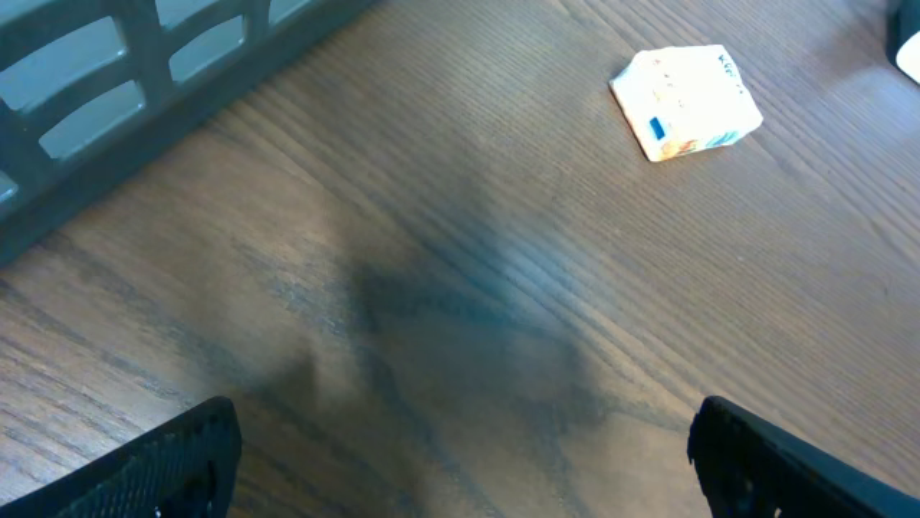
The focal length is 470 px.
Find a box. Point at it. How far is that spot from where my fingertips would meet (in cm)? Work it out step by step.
Where the fingertips would meet: at (458, 425), depth ≈ 9.5 cm
Box: at (684, 100), depth ≈ 23.6 cm
Forward = object depth - fingertip depth = 23.6 - 9.5 = 14.1 cm
Right of the fingertips ≈ 11.3 cm
Down from the fingertips ≈ -11.5 cm
Distance = √(forward² + right² + down²) = √(14.1² + 11.3² + (-11.5)²) = 21.4 cm
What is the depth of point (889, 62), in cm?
38.5
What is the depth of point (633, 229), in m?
0.226
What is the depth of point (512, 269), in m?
0.195
